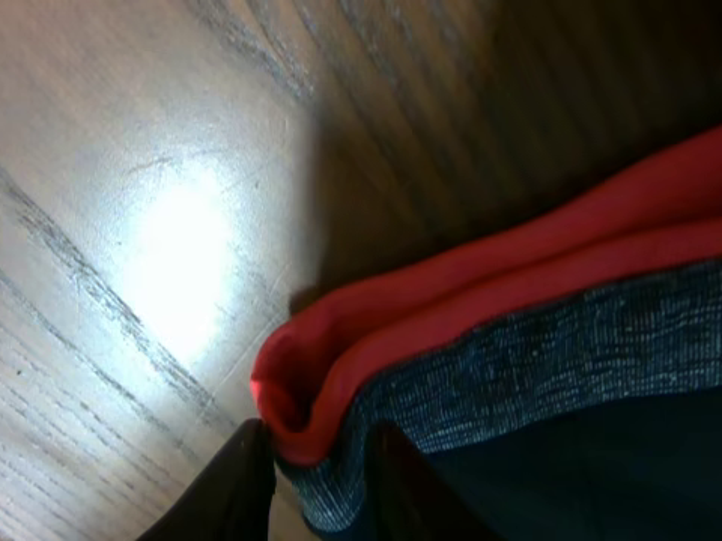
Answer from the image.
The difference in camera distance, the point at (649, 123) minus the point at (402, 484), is 0.03 meters.
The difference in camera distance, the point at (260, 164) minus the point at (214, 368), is -0.02 meters.
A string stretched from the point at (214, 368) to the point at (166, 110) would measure 0.06 meters.
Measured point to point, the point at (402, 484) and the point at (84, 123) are 0.09 meters apart.
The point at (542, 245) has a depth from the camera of 0.10 meters.
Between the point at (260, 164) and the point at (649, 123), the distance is 0.08 meters.
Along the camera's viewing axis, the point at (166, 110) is 0.10 meters out.
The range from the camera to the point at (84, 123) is 0.10 meters.
